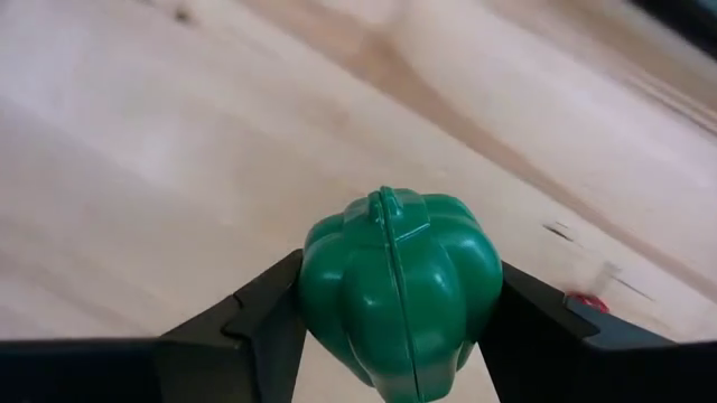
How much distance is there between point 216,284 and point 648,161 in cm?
21.7

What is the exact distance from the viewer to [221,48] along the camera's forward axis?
0.531ft

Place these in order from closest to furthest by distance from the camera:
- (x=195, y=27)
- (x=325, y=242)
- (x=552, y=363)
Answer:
(x=552, y=363) → (x=325, y=242) → (x=195, y=27)

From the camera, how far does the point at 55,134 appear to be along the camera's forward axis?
0.161m

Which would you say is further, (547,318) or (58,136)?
(58,136)

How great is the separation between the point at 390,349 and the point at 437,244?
0.079 feet

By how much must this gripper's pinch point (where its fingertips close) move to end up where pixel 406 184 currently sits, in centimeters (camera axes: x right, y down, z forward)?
(1.1, -2.9, 6.1)

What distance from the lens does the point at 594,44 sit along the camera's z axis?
16.9 centimetres

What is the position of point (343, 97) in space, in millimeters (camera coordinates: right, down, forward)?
(-8, -49, 166)

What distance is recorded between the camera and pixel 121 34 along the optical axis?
0.159 meters

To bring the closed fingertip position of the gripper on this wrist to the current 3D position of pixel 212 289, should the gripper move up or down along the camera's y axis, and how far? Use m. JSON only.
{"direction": "down", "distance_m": 0.021}

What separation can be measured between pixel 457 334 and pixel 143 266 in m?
0.152

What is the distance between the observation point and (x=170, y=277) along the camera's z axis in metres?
0.169

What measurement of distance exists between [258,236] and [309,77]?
0.252ft

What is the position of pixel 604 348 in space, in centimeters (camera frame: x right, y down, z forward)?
(3.7, 2.2, 5.5)

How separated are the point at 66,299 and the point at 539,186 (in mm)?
229

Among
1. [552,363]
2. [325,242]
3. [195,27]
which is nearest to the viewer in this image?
[552,363]

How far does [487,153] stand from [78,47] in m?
0.191

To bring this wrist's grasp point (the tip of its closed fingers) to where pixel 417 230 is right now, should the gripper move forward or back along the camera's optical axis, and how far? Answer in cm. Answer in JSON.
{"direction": "back", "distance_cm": 3.0}

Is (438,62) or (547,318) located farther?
(438,62)

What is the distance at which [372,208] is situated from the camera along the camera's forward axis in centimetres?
8.5

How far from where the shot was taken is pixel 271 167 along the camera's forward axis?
0.167m

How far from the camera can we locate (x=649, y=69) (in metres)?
0.171

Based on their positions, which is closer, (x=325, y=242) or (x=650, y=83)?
(x=325, y=242)

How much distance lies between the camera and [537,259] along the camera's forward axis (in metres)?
0.177

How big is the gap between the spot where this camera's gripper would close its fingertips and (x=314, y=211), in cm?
7.0

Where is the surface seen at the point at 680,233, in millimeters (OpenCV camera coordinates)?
(160, 14, 179)
